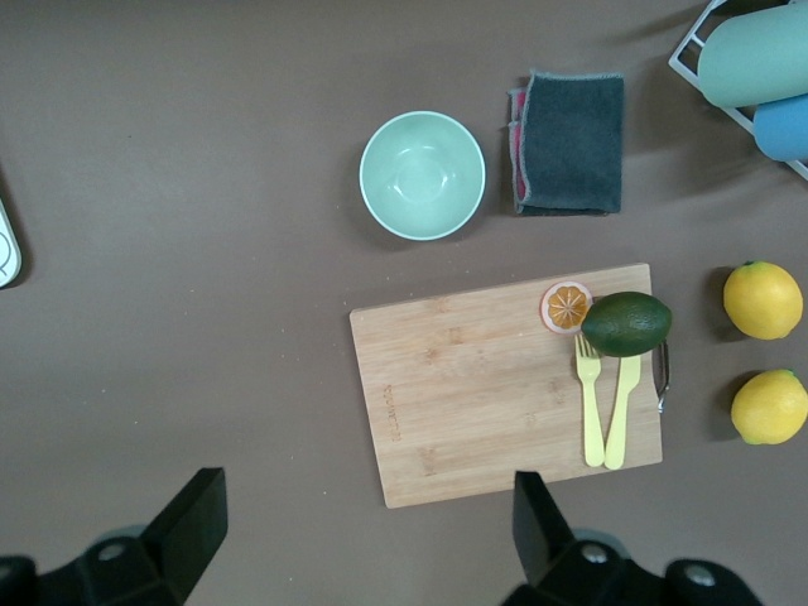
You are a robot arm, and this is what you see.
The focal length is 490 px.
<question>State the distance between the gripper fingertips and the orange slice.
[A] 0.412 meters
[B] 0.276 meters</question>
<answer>A</answer>
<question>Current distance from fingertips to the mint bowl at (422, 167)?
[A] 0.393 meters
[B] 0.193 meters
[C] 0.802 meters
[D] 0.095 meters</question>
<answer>A</answer>
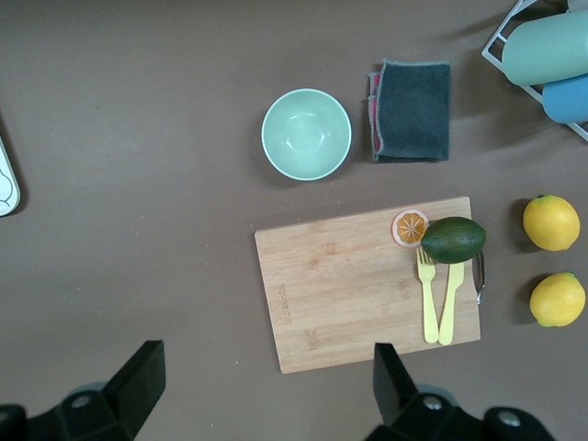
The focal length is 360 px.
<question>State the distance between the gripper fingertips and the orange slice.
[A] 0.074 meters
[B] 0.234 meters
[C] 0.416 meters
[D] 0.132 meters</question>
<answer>C</answer>
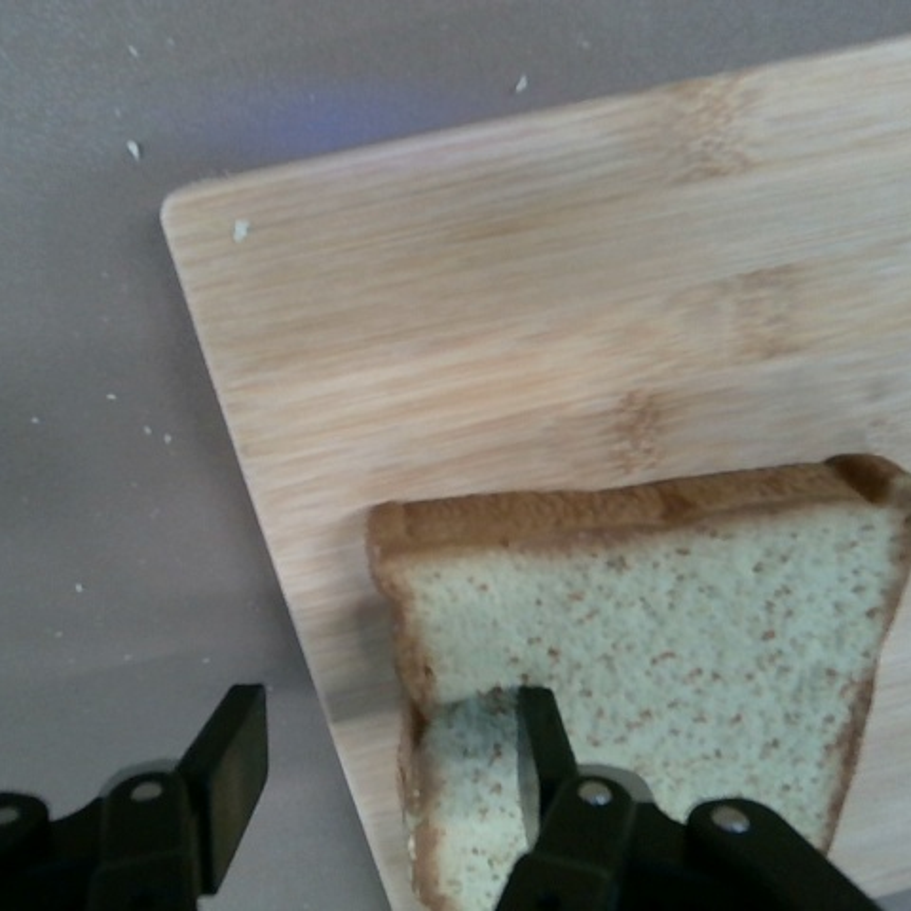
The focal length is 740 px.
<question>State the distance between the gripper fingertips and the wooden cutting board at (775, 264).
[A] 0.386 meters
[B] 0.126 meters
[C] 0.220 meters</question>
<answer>B</answer>
